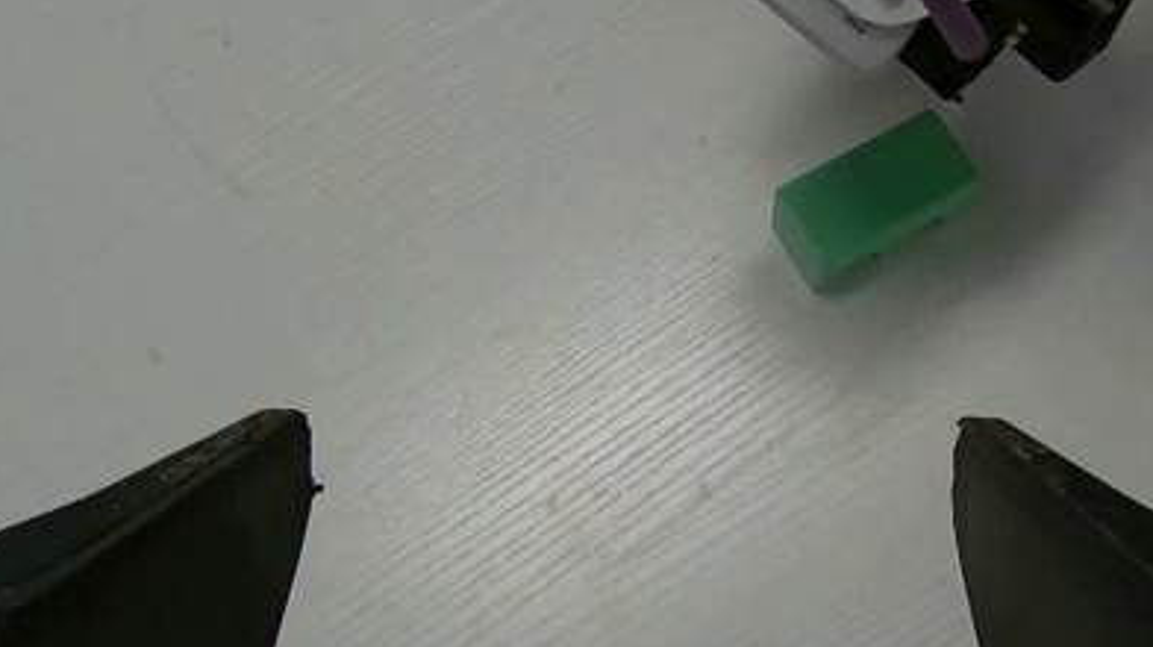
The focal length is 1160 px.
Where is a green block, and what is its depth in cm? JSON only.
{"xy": [860, 204], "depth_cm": 36.3}
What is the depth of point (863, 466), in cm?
36.9
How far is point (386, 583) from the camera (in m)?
0.366
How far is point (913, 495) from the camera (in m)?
0.366
